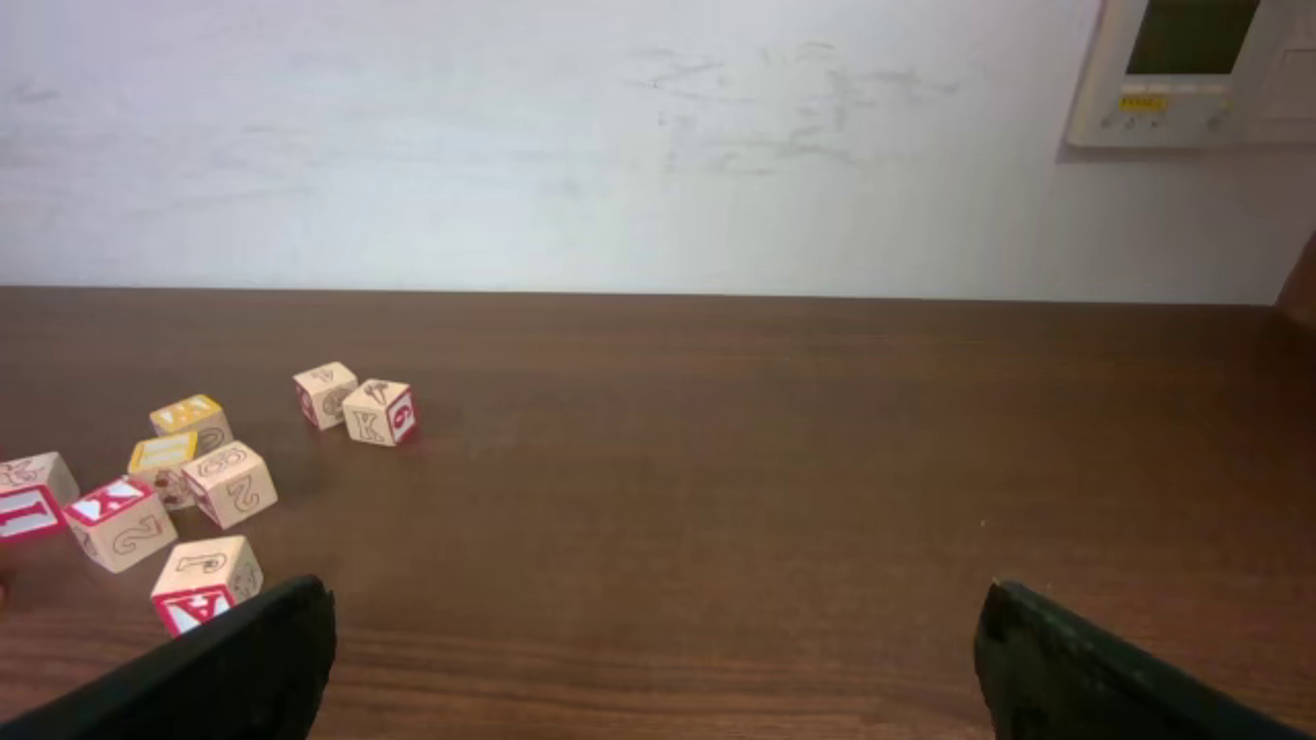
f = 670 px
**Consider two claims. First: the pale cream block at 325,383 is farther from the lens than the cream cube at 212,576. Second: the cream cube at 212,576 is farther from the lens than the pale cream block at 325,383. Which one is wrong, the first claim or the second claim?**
The second claim

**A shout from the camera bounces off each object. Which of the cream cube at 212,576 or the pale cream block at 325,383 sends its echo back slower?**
The pale cream block

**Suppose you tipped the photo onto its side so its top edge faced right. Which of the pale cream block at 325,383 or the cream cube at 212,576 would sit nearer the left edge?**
The cream cube

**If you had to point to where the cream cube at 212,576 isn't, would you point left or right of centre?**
Right

